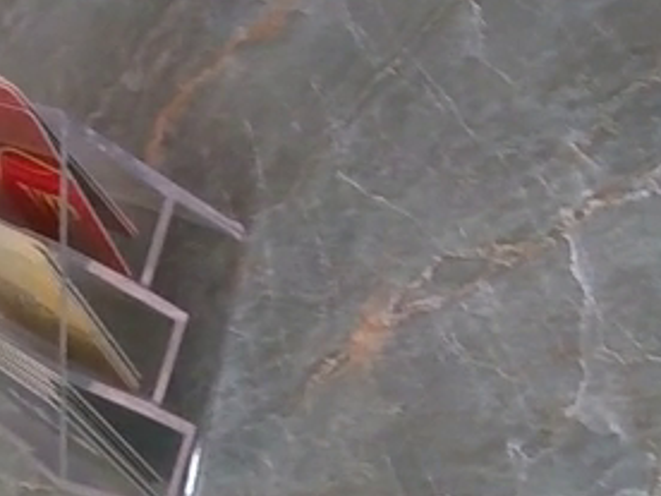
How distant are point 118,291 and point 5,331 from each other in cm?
5.1

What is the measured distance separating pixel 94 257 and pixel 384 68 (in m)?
0.091

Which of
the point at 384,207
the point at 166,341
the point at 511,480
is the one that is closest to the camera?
the point at 511,480

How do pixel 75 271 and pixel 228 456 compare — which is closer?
pixel 75 271

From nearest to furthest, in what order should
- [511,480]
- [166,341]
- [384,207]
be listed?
[511,480] < [384,207] < [166,341]

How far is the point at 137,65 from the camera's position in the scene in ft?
1.065

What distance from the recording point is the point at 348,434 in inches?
9.57

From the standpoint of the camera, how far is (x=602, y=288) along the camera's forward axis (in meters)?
0.199

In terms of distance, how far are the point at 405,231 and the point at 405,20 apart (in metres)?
0.053

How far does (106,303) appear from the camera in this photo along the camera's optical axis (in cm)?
25.6

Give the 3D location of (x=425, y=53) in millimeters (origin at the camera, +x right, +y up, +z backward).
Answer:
(23, 47, -239)

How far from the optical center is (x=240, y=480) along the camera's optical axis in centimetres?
27.0

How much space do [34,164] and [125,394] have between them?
6.7 centimetres

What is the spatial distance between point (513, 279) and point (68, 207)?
0.116 metres

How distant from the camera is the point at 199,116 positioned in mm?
299

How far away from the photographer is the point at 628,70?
200mm

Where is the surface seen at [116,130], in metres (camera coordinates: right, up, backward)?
(-0.074, 0.040, -0.331)

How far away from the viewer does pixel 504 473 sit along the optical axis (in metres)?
0.209

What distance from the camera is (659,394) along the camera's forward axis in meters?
0.187

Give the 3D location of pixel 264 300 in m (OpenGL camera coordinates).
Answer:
(-0.019, -0.016, -0.271)

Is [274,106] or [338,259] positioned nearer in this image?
[338,259]

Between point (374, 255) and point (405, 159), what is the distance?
1.00 inches

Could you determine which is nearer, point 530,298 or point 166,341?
point 530,298
